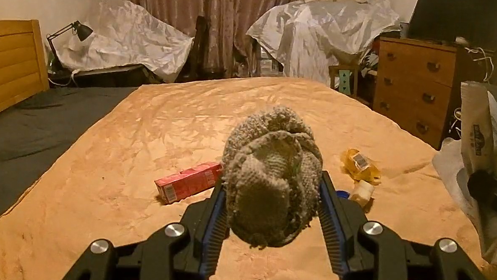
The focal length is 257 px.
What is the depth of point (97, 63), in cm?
153.0
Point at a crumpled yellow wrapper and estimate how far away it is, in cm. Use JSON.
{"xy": [360, 164], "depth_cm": 49.5}
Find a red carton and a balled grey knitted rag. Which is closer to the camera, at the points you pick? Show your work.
Red carton: at (189, 187), depth ≈ 43.9 cm
Balled grey knitted rag: at (272, 177), depth ≈ 8.5 cm
Compare the depths: 8.5 < 43.9
Answer: balled grey knitted rag
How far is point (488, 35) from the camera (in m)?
1.016
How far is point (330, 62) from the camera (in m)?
2.088
